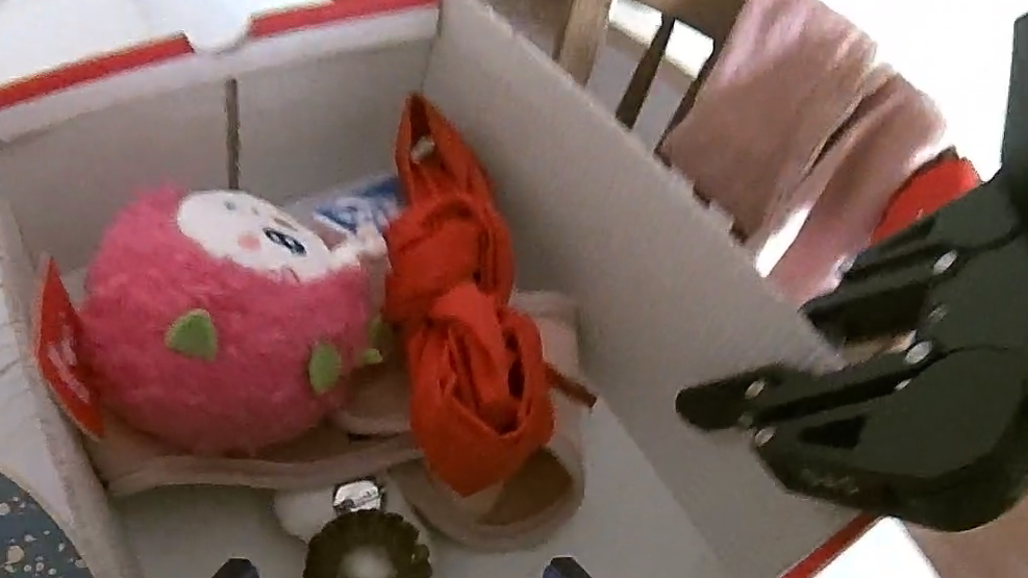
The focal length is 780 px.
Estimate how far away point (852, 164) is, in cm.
52.9
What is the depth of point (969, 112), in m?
1.277
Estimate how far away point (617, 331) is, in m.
0.309
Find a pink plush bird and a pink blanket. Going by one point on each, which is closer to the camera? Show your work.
Pink plush bird: pixel (221, 319), depth ≈ 21.2 cm
Pink blanket: pixel (800, 121), depth ≈ 55.5 cm
Depths: 21.2 < 55.5
Closer to the camera: pink plush bird
